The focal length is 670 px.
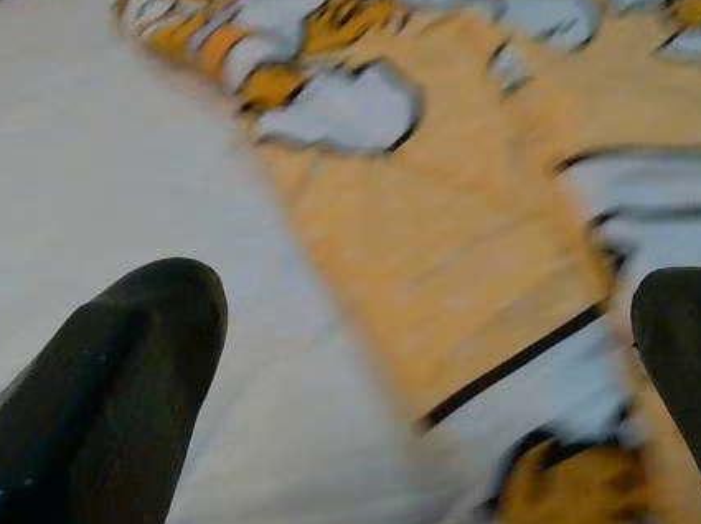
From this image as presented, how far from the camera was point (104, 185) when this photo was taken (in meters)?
0.525

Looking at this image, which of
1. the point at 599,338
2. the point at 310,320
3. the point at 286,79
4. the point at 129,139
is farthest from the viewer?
the point at 129,139

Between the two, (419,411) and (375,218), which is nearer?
(419,411)

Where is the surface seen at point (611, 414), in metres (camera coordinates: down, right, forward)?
(0.061, 0.104, 0.268)

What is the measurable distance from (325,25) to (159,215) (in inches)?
9.98

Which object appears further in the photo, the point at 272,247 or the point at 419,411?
the point at 272,247

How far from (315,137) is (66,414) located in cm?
39.1

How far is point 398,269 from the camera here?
0.340 meters

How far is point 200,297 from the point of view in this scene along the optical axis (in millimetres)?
98

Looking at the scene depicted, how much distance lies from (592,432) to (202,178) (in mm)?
329

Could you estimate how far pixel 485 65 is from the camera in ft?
1.506

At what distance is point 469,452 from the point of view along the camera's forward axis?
0.926 ft

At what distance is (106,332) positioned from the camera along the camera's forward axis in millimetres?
76

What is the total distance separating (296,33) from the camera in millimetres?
602

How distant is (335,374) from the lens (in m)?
0.329

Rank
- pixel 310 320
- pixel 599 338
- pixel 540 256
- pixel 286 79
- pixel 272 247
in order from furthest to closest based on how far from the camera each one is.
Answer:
pixel 286 79
pixel 272 247
pixel 310 320
pixel 540 256
pixel 599 338

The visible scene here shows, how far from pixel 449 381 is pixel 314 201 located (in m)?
0.153

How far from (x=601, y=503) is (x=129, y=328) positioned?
0.803ft

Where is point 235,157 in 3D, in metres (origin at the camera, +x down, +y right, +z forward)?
(-0.078, -0.085, 0.504)

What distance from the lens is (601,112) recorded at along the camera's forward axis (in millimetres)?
363

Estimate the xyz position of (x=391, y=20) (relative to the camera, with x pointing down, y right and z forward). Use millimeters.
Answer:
(-214, 37, 585)

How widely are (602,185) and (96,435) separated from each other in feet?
0.979

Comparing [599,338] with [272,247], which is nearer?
[599,338]
